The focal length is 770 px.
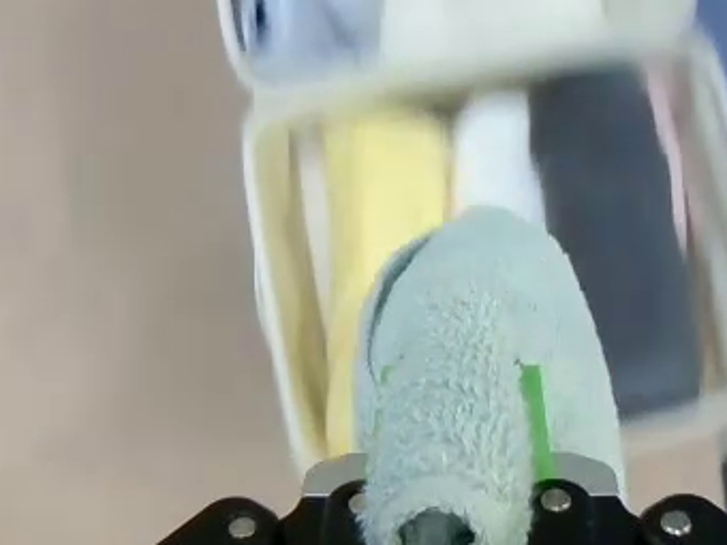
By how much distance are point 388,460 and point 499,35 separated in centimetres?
49.3

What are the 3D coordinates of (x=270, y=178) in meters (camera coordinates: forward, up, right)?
(0.445, 0.054, -0.054)

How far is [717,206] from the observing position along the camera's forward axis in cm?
44.1

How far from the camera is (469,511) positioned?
0.096m

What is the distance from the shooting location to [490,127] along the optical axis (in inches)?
18.62

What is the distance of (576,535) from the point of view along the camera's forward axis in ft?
0.314

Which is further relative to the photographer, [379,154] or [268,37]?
[379,154]

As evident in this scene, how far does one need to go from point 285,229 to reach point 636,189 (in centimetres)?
21.2

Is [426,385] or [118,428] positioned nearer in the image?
[426,385]

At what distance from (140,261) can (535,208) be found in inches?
11.27

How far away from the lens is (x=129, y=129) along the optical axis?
21.90 inches

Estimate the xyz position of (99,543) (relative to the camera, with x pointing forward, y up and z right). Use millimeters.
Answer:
(558, -212, -207)

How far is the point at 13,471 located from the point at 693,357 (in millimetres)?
498

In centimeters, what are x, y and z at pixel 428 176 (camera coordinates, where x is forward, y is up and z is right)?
(47.3, 5.9, 4.0)

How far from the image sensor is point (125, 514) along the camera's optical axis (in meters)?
0.557

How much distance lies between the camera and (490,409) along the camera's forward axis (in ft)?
0.367

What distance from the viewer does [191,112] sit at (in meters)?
0.556

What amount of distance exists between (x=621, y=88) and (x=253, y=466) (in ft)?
1.195

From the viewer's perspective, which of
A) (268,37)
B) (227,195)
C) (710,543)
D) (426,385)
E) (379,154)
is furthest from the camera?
(227,195)

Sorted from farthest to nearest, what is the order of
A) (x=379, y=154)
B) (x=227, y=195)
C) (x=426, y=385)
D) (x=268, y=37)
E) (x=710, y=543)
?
(x=227, y=195)
(x=379, y=154)
(x=268, y=37)
(x=426, y=385)
(x=710, y=543)

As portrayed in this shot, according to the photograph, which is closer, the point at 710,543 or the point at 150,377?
the point at 710,543

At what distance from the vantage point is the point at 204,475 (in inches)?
21.91

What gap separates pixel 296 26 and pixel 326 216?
0.534 ft
